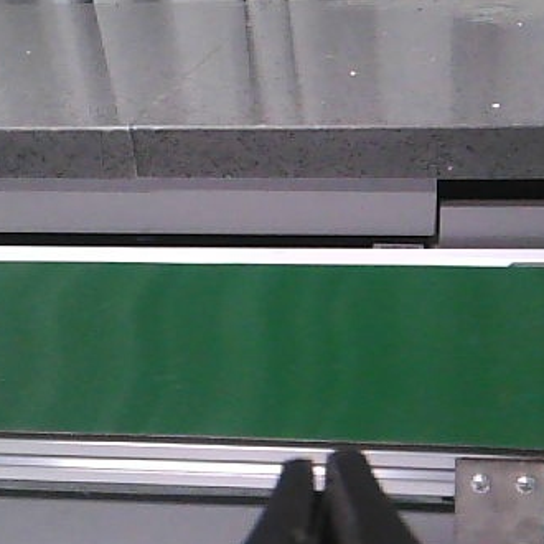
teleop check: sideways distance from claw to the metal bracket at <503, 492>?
Roughly 0.063m right for the metal bracket at <503, 492>.
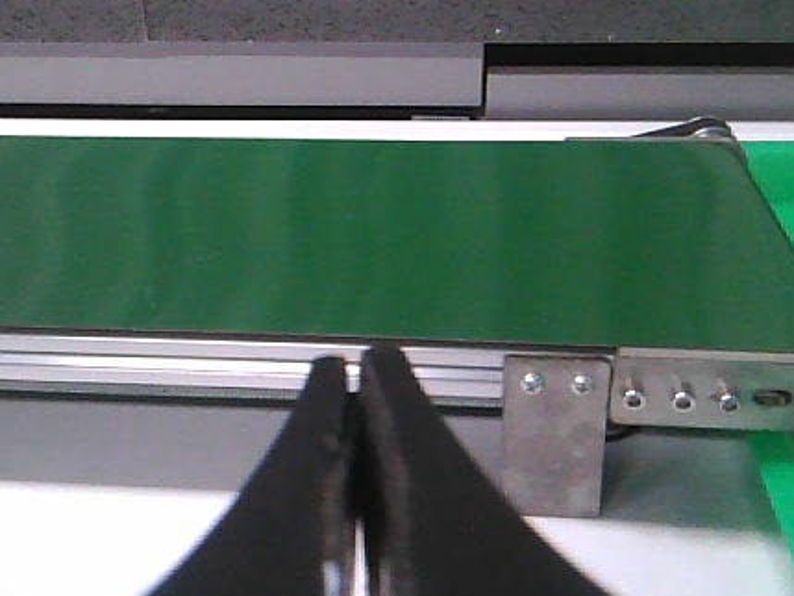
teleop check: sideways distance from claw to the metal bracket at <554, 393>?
Roughly 0.062m right for the metal bracket at <554, 393>.
